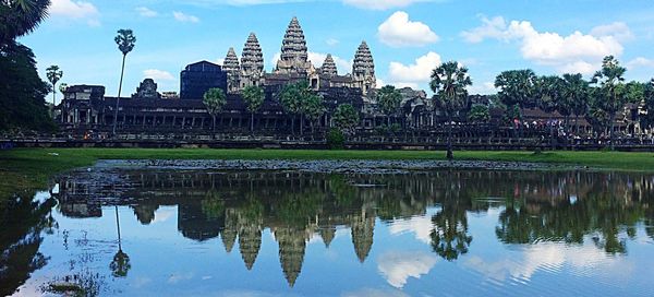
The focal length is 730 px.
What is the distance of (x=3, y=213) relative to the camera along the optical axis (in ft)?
69.8

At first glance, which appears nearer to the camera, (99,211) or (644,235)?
(644,235)

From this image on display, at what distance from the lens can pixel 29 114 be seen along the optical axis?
46438 millimetres

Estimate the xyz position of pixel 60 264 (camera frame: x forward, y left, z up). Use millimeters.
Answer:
(14344, 5217, -2272)

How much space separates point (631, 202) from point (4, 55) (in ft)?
135

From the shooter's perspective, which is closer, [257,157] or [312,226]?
[312,226]

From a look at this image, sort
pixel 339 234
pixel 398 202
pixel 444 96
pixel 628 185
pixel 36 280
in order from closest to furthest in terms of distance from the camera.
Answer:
pixel 36 280
pixel 339 234
pixel 398 202
pixel 628 185
pixel 444 96

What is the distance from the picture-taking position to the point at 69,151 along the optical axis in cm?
6631

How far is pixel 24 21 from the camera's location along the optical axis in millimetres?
40469

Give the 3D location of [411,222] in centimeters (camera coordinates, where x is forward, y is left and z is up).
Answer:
(2248, -259, -226)

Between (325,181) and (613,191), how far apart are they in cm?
1400

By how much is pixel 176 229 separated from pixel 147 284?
706 cm

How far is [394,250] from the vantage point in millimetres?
17219

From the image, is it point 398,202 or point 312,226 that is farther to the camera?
point 398,202

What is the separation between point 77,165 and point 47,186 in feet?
58.2

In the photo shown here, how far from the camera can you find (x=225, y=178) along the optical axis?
39.5m

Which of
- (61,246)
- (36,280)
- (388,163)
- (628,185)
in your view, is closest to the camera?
(36,280)

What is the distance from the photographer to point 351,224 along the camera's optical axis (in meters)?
21.7

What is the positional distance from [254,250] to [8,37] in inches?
1200

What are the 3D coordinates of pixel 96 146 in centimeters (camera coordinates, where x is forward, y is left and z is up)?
(7625, 2399, 17)

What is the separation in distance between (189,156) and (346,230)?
44.5 m

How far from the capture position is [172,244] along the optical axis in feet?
57.9

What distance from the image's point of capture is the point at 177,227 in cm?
2053
